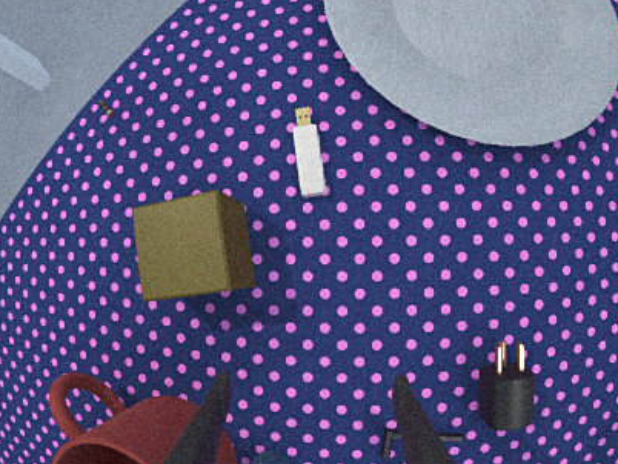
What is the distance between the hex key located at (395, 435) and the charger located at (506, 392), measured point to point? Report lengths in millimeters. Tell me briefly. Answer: 71 millimetres
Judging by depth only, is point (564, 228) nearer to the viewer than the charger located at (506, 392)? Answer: No
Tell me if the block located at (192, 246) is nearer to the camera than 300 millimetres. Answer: Yes
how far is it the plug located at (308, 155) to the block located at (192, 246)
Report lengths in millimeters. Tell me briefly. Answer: I'd say 83 millimetres.
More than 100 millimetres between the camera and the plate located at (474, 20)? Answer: Yes
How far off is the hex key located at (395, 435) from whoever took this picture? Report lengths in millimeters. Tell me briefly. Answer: I'd say 211 millimetres.
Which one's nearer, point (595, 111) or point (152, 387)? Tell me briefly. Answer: Point (595, 111), by the look of it.
